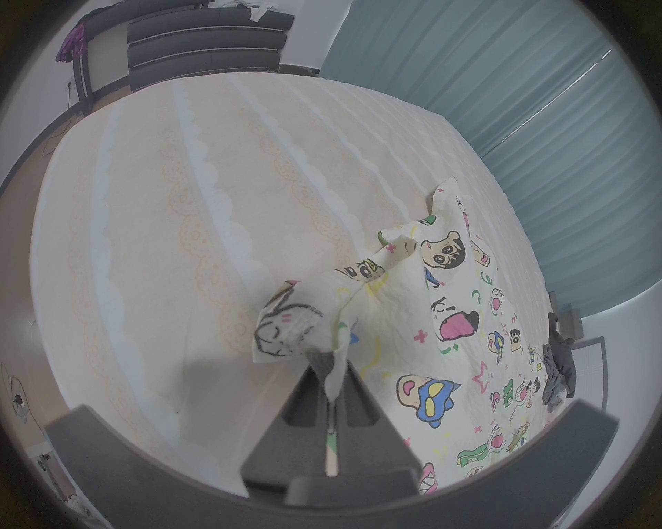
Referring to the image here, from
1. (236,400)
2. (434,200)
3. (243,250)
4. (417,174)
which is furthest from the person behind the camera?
(417,174)

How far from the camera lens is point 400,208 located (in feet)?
0.57

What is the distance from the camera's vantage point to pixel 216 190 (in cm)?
10.3

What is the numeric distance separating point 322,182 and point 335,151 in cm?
5.5

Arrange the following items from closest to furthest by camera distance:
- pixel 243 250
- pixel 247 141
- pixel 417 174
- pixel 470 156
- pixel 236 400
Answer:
1. pixel 236 400
2. pixel 243 250
3. pixel 247 141
4. pixel 417 174
5. pixel 470 156

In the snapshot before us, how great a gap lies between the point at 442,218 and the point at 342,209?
0.406 feet

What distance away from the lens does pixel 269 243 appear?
10.5cm

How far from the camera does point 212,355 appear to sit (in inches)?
2.86

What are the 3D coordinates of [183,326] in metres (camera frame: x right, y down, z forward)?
(-0.074, 0.031, 0.071)

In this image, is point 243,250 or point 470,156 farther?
point 470,156

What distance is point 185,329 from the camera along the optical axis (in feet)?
0.23

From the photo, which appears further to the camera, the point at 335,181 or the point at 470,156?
the point at 470,156

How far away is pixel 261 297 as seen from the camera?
9.2 cm

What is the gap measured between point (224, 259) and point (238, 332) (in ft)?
0.13

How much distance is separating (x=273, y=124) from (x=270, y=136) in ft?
0.09

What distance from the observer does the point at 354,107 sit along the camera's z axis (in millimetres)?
245

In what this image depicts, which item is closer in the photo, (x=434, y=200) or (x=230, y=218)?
(x=230, y=218)

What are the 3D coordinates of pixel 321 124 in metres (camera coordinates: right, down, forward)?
(-0.011, -0.169, 0.181)

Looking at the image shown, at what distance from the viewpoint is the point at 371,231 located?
0.469ft

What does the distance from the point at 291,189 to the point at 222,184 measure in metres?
0.05

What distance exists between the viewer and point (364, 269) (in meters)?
0.12

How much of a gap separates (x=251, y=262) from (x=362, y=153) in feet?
0.59

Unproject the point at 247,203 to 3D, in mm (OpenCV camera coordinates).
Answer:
(-55, -41, 108)
